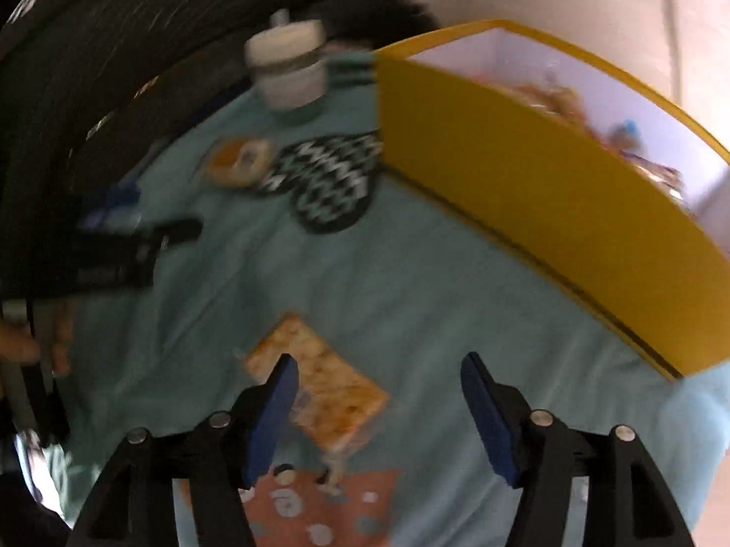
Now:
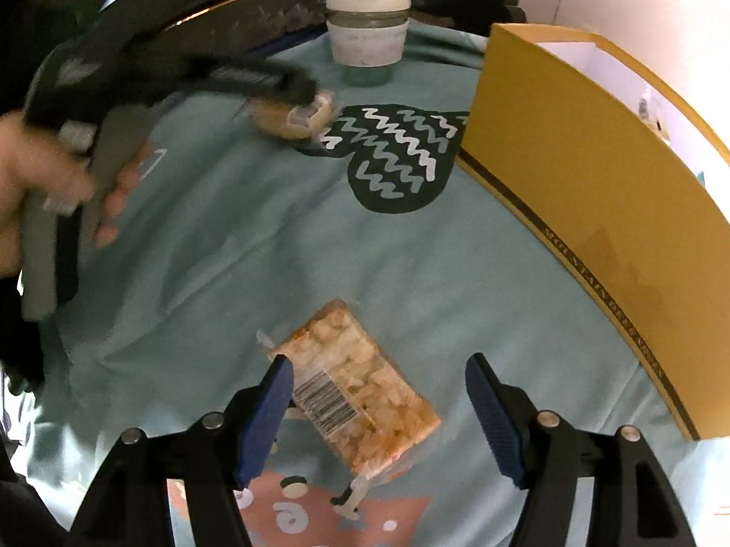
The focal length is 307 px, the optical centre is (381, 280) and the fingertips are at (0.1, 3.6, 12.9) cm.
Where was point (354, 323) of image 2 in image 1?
[303, 327]
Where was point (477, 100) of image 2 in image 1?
[384, 119]
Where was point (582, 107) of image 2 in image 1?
[477, 108]
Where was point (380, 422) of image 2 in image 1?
[333, 402]
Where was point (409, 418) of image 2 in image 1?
[358, 396]
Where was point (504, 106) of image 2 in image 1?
[404, 120]
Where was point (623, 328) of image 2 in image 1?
[567, 289]
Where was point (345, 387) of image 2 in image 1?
[302, 378]
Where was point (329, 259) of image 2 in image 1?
[283, 282]
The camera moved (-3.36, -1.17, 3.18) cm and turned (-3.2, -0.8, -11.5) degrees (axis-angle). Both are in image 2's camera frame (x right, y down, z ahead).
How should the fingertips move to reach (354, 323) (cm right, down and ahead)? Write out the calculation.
In image 1: (303, 327)
Lens distortion: small
With the camera's turn undone = (303, 327) rotated by (3.2, 0.8, 11.5) degrees = (302, 294)
Shift in x = 302 − 354 = -52 px
Pixels from centre = 302 − 381 = -79 px
Depth = (focal length × move right − pixels from centre × move ahead) ÷ shift = (307 × (-3.36) − (-79) × 3.18) ÷ (-52) = (-1031.52 − (-251.22)) ÷ (-52) = -780.3 ÷ (-52) = 15.0 cm
Right of the camera = (x − centre x) × depth ÷ focal length = (354 − 381) × 15.0 ÷ 307 = -1.3 cm
Down from the camera = (y − centre y) × depth ÷ focal length = (323 − 280) × 15.0 ÷ 307 = 2.1 cm
From the fingertips = (right, down, depth) − fingertips = (-1.3, 2.1, 15.0) − (0.1, 3.6, 12.9) = (-1.4, -1.5, 2.1) cm
Would the fingertips close on that exact spot? no
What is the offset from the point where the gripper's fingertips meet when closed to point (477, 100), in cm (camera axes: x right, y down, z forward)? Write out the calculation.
In image 1: (384, 119)
Lens distortion: too large to triangulate
Estimated depth ≈ 16.7 cm
Right of the camera ≈ 6.2 cm
Down from the camera ≈ -11.7 cm
From the fingertips = (right, down, depth) − fingertips = (6.2, -11.7, 16.7) − (0.1, 3.6, 12.9) = (6.1, -15.3, 3.8) cm
Would the fingertips close on that exact spot? no
